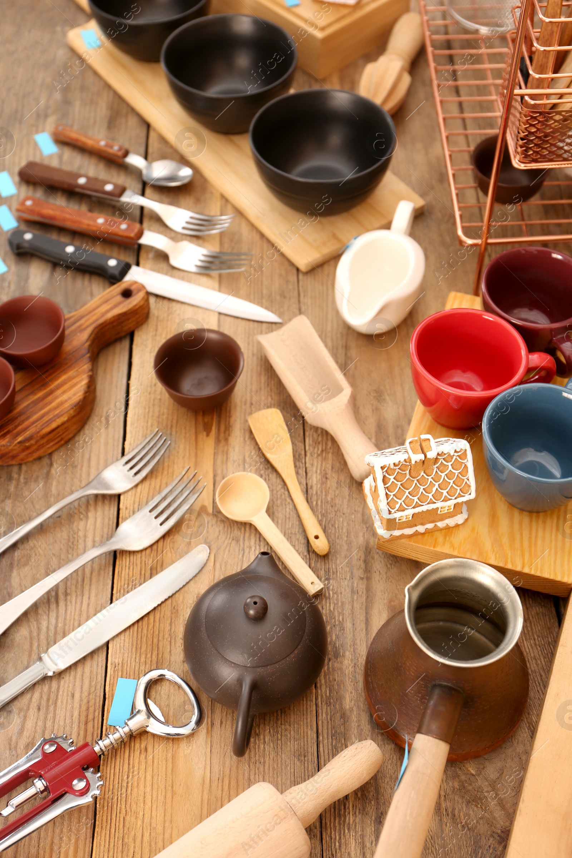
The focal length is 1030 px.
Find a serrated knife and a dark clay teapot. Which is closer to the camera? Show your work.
Serrated knife: at (134, 273), depth ~ 80.9 cm
Dark clay teapot: at (256, 644), depth ~ 59.8 cm
Comparison: 59.8 < 80.9
Answer: dark clay teapot
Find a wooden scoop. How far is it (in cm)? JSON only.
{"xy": [318, 388], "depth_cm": 74.8}
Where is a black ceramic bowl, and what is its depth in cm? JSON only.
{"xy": [323, 148], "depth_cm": 86.1}
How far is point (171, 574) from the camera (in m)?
0.679
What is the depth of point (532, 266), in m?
0.731
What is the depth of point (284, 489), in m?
0.722
